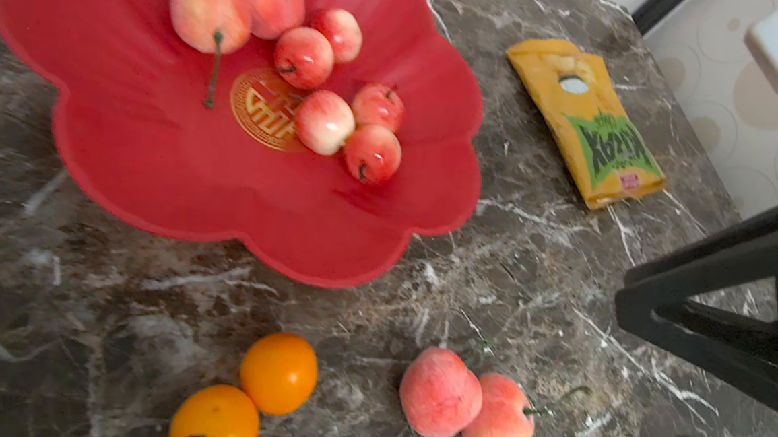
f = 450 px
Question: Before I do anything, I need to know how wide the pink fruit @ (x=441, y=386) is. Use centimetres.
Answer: The pink fruit @ (x=441, y=386) measures 3.9 cm across.

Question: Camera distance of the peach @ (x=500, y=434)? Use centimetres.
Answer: Along the camera's viewing axis, the peach @ (x=500, y=434) is 23.8 cm out.

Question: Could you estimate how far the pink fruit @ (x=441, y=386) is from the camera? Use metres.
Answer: The distance between the lens and the pink fruit @ (x=441, y=386) is 0.229 m.

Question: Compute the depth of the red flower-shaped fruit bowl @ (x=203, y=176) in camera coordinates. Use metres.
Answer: In this image, the depth of the red flower-shaped fruit bowl @ (x=203, y=176) is roughly 0.245 m.

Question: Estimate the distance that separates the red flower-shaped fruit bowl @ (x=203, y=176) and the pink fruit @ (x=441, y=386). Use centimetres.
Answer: Measured in 3D, the distance from the red flower-shaped fruit bowl @ (x=203, y=176) to the pink fruit @ (x=441, y=386) is 16.4 cm.

